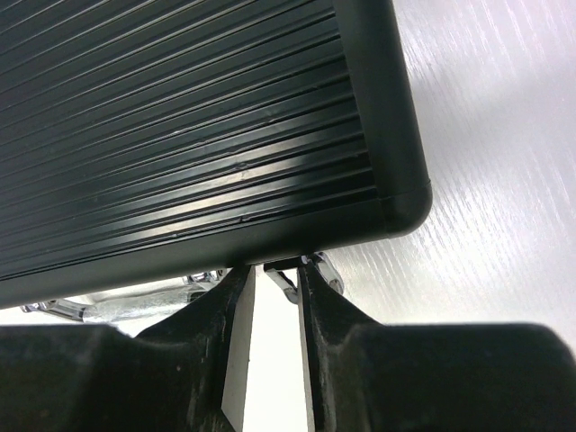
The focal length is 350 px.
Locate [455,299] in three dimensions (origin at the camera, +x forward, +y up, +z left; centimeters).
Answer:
(16.2, -3.8, -7.6)

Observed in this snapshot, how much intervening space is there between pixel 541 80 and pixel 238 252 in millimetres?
129

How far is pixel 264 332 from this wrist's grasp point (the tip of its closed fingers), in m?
0.060

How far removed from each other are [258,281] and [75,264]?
83 millimetres

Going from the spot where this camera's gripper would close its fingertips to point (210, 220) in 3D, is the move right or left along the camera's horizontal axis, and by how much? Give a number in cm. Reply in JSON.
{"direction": "left", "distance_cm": 2.1}

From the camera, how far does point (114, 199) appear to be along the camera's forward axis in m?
0.131

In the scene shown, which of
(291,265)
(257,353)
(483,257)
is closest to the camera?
(291,265)

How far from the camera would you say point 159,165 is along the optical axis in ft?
0.406

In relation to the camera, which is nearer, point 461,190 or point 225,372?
point 225,372

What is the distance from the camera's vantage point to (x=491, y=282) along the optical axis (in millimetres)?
156

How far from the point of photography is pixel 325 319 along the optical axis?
3.24 inches

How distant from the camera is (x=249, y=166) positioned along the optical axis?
11.4cm

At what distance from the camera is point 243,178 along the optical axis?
115 millimetres

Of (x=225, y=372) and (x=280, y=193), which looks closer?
(x=225, y=372)

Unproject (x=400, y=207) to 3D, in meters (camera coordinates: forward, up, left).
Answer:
(0.102, 0.003, -0.032)

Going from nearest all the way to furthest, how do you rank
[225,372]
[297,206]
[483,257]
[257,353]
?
1. [225,372]
2. [297,206]
3. [483,257]
4. [257,353]

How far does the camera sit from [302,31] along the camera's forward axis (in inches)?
4.06

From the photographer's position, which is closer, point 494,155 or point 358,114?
point 358,114

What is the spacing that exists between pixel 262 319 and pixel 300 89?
0.413ft

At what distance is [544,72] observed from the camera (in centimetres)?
13.1

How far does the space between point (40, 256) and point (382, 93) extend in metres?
0.145

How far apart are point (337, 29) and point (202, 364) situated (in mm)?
92

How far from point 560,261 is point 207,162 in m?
0.149

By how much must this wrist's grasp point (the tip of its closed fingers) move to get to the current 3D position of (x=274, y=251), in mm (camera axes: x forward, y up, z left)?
(-32, 8, -1)

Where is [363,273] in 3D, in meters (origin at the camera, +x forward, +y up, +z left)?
(0.169, -0.026, -0.035)

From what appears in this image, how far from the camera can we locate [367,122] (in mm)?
101

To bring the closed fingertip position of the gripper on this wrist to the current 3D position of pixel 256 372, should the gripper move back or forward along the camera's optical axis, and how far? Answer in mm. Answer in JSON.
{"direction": "forward", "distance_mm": 51}
